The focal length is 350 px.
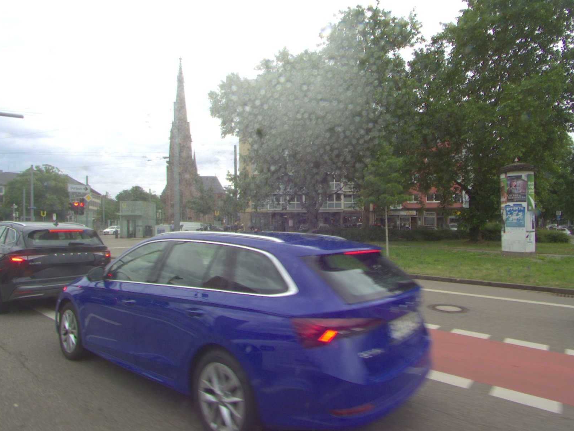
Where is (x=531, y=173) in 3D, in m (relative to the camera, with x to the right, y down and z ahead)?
(11.14, -1.84, 15.67)

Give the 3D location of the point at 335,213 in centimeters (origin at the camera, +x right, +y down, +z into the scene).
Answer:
(742, -28, 5297)

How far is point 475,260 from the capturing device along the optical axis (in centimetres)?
1549

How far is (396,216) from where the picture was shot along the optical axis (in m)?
51.8

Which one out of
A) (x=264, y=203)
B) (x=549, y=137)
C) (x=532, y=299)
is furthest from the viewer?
(x=264, y=203)

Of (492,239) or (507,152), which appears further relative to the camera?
(492,239)

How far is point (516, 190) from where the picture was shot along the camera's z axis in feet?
51.8

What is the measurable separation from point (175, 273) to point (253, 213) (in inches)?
1586

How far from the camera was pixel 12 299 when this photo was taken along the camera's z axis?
6.16 metres

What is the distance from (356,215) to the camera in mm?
52608

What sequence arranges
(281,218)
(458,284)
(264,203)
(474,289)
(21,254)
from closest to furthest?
(21,254) < (474,289) < (458,284) < (264,203) < (281,218)

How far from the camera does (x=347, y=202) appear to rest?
5278 centimetres

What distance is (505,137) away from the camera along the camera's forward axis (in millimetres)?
20834

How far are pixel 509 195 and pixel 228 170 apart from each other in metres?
15.0

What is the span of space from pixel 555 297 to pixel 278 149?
23.1m

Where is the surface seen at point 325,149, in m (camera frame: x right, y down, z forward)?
(3.15, -5.14, 28.45)

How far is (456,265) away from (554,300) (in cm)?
621

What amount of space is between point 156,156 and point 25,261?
2121 centimetres

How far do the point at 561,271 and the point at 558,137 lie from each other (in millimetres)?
15173

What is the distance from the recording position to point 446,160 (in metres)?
23.8

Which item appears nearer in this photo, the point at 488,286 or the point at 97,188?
the point at 488,286

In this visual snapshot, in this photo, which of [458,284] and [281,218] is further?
[281,218]

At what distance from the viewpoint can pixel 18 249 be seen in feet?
20.2
